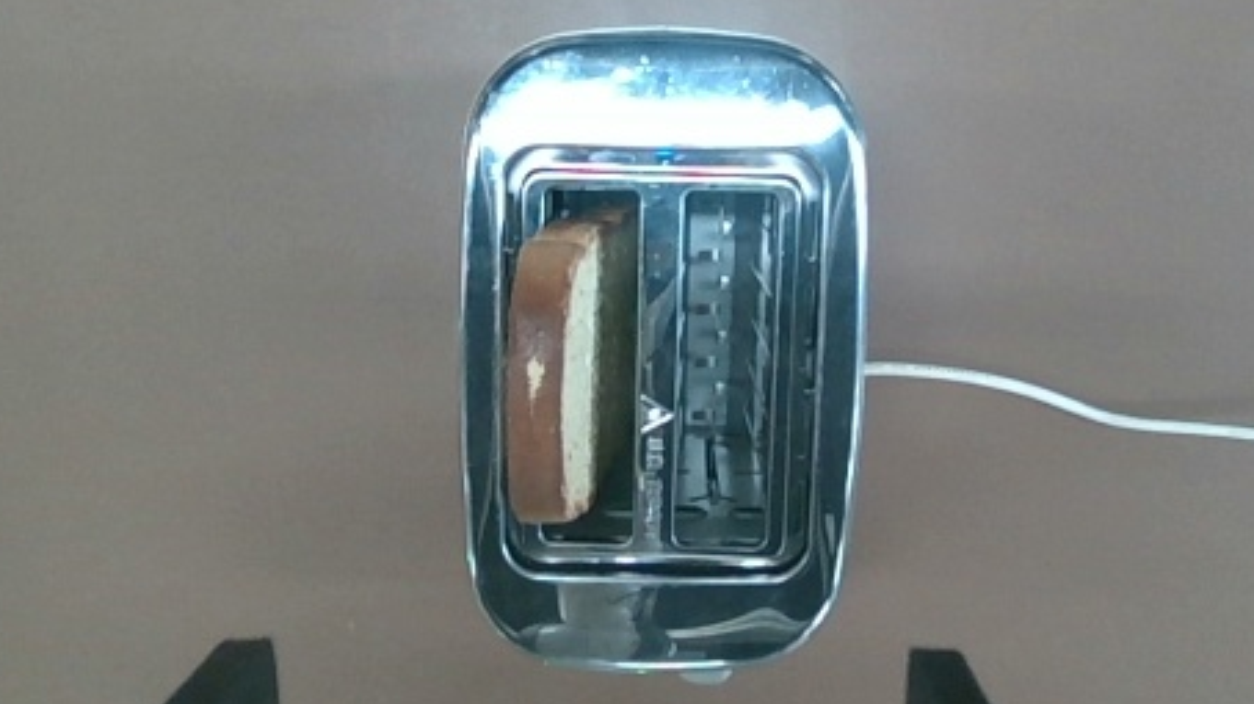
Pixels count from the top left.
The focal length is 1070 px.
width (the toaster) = 15.3 cm.
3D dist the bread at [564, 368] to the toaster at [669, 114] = 10.3 cm.
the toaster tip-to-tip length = 24.8 cm.
